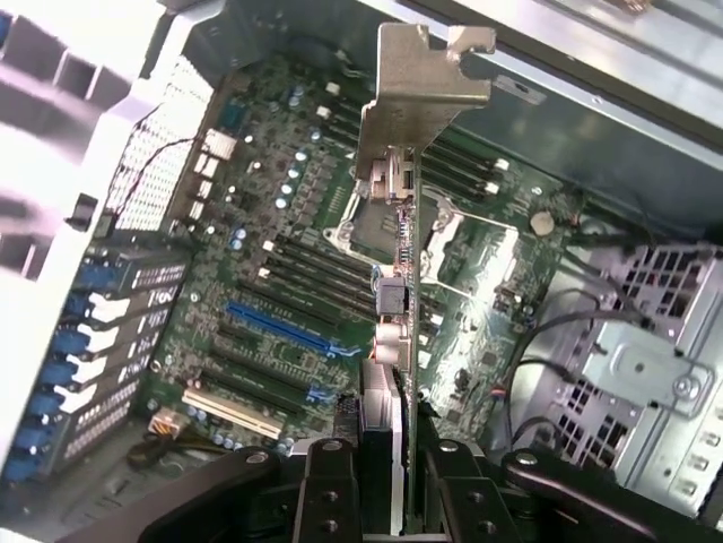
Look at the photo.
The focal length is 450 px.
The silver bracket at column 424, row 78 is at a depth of 9 cm.
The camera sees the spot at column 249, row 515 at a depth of 9 cm.
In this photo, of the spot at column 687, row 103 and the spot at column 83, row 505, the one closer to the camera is the spot at column 83, row 505.
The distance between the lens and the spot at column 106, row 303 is 26 cm.
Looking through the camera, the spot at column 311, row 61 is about 35 cm away.
